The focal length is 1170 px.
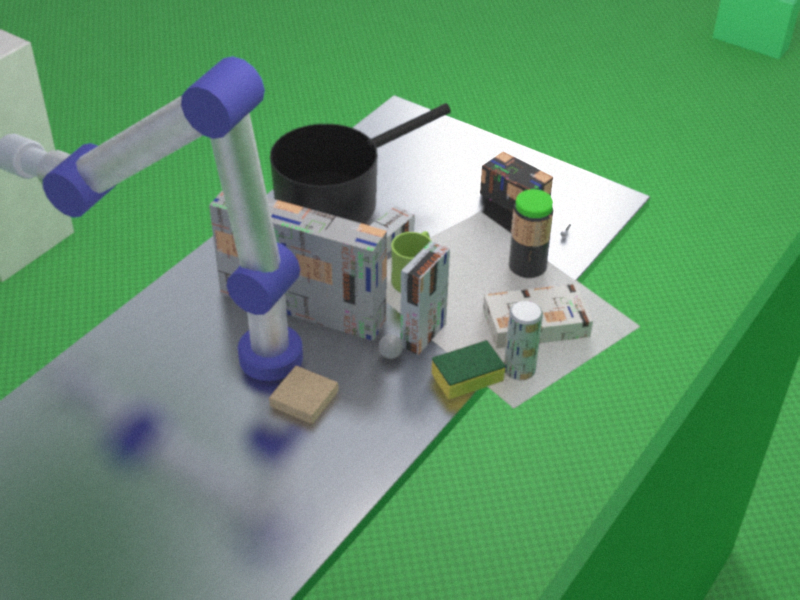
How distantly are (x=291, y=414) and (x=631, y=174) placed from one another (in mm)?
2244

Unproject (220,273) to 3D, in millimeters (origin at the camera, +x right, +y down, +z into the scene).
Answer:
(-309, -46, 2021)

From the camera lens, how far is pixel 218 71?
1.59 m

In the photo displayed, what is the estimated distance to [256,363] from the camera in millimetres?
1886

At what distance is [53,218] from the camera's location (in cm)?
346.0

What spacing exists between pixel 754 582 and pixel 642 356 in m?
0.73

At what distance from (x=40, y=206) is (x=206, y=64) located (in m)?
1.11

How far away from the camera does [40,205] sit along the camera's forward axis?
339.3 cm

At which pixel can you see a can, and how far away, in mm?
(523, 340), 1844 mm

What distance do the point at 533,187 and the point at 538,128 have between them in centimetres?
186.9

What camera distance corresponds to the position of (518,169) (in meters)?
2.22

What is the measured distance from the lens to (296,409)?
1834 millimetres

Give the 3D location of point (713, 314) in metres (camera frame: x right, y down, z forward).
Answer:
(0.888, 0.041, 3.326)

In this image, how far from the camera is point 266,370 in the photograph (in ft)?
6.18

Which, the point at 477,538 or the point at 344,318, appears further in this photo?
the point at 477,538

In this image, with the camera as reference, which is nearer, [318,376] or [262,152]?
[318,376]

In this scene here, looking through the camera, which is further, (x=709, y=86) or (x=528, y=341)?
(x=709, y=86)

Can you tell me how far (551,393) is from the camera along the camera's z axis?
3.10m
